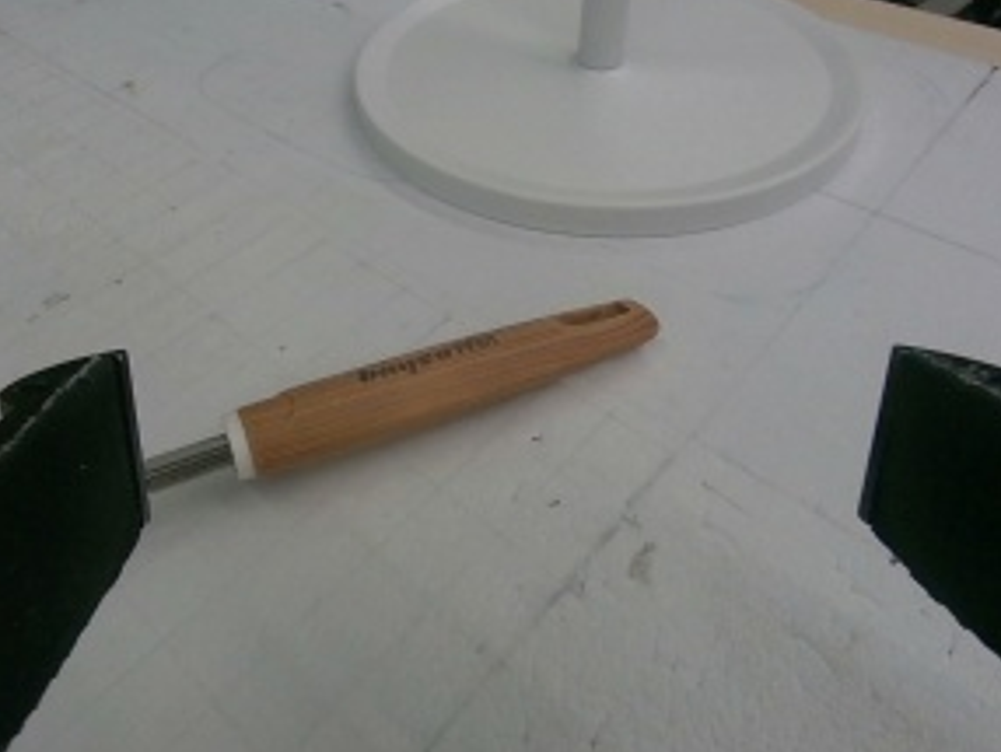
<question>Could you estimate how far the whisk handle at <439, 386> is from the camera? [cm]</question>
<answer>about 19.2cm</answer>
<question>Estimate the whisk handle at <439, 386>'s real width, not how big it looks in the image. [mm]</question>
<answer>about 18mm</answer>
